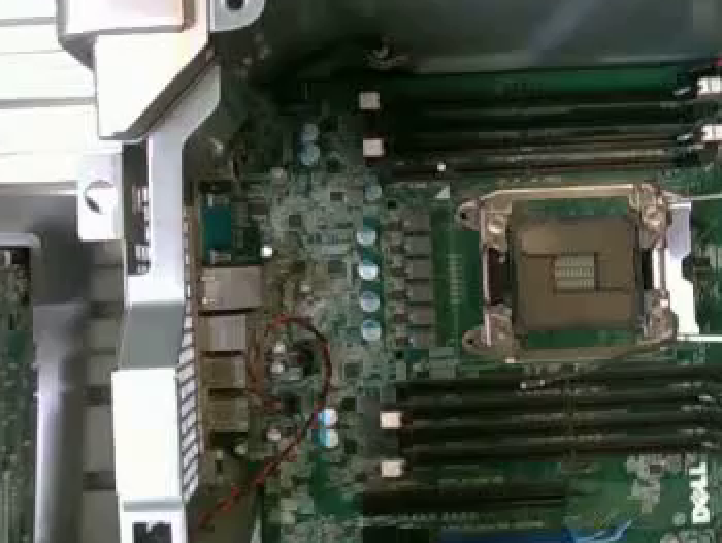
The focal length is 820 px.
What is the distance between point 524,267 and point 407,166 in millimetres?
69

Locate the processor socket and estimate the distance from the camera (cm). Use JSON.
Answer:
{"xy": [572, 273], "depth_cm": 36.5}

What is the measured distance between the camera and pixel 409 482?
362 mm

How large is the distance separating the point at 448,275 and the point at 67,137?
191 millimetres

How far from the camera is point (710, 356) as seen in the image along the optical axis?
0.368 meters

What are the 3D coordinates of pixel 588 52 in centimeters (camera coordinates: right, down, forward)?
(9.6, -9.3, 34.3)

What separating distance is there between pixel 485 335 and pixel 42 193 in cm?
21.6

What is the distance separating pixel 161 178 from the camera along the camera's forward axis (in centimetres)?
22.4

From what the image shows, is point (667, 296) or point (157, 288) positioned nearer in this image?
point (157, 288)

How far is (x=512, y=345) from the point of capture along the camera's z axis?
0.363 m

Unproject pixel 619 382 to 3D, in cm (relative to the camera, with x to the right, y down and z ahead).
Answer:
(11.4, 4.9, 36.4)

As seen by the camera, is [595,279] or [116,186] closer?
[116,186]

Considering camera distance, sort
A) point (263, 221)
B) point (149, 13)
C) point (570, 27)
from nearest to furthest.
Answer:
point (149, 13) < point (570, 27) < point (263, 221)

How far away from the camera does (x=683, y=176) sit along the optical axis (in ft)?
1.208

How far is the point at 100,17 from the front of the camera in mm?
209

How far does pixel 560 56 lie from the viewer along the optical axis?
34.9 cm

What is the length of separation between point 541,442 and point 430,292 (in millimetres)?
83

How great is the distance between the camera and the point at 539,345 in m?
0.365
